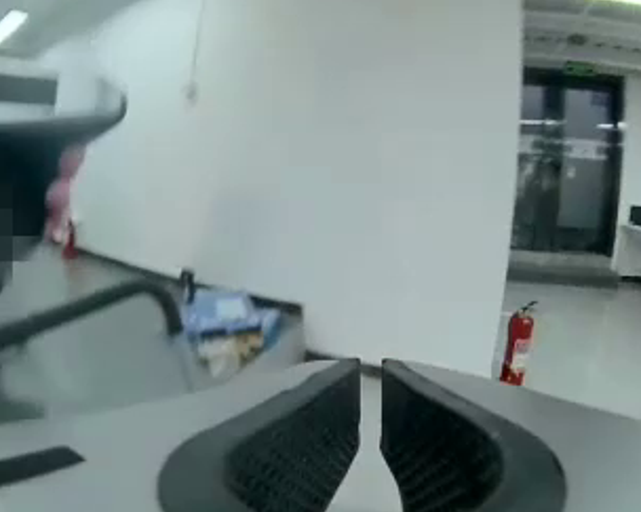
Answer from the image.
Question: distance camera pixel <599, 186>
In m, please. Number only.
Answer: 2.912

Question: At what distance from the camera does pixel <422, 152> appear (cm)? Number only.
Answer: 137.7

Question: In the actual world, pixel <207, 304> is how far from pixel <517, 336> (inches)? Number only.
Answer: 63.4

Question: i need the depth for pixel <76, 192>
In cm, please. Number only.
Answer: 263.6

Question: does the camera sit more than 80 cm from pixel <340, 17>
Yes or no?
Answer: Yes

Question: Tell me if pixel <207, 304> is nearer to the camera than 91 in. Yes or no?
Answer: Yes

